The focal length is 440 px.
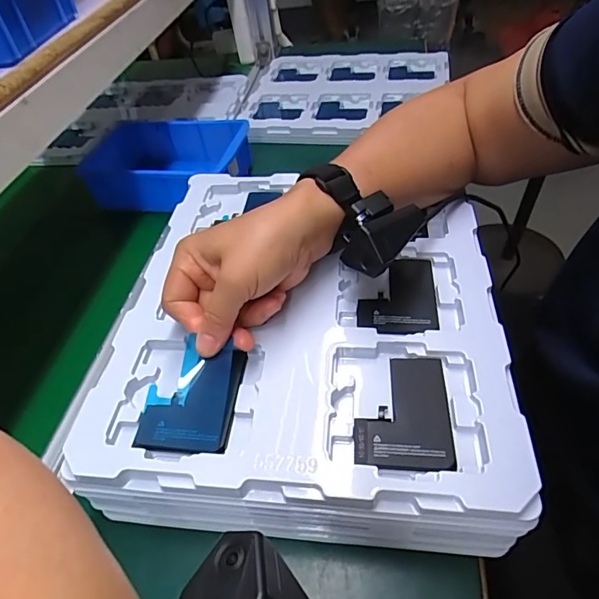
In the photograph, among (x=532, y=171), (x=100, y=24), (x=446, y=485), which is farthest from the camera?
(x=100, y=24)

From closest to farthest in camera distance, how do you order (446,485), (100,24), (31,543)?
1. (31,543)
2. (446,485)
3. (100,24)

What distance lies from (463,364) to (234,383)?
0.154 metres

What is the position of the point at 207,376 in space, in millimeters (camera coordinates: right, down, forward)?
(-62, 53, 302)

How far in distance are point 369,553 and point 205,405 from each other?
0.483 ft

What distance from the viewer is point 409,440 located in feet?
0.875

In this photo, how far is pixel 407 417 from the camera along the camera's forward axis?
0.913ft

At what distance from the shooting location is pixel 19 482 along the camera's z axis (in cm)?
8.6

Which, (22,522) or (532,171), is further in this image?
(532,171)

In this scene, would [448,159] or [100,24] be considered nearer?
[448,159]

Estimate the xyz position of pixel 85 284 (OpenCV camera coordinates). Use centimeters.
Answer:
(-29.3, -2.0, 60.7)

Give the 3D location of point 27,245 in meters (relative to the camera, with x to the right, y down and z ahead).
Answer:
(-0.337, -0.067, 0.549)

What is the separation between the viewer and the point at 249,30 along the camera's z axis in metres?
0.856

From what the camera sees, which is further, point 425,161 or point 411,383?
point 425,161

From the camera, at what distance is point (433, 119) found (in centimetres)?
35.4

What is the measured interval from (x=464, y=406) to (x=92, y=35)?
1.465 ft

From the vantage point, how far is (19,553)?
0.247 ft

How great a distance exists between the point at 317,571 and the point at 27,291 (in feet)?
1.597

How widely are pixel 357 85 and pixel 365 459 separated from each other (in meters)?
0.645

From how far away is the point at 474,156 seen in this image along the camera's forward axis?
1.204 feet

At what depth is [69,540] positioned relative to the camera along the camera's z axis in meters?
0.082

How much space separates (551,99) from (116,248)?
0.533m

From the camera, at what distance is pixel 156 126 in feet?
2.008
